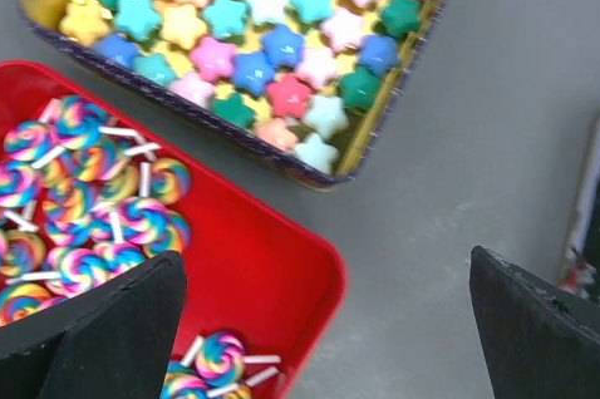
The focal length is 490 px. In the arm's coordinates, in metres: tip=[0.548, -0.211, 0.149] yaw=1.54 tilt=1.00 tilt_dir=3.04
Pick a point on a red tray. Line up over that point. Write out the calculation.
Red tray: at (266, 279)
Where the gripper would land: (303, 262)
Gap right in the image: about -0.020 m
Gap up in the image: about -0.009 m
Image right, in the arm's axes = (cos(yaw), sin(yaw)) = (cos(1.54), sin(1.54)) = (0.031, 1.000)
Image up, in the arm's axes = (-sin(yaw), cos(yaw)) = (-1.000, 0.031)
Move = gap right * image right + gap up * image up = -0.020 * (0.031, 1.000) + (-0.009) * (-1.000, 0.031) = (0.008, -0.020) m
New position = tip + move = (0.548, -0.211) + (0.008, -0.020) = (0.556, -0.231) m
Length of the move = sqrt(0.008^2 + (-0.020)^2) = 0.022 m
Lined up to begin with (within 0.02 m)? 0.022 >= 0.02, so no
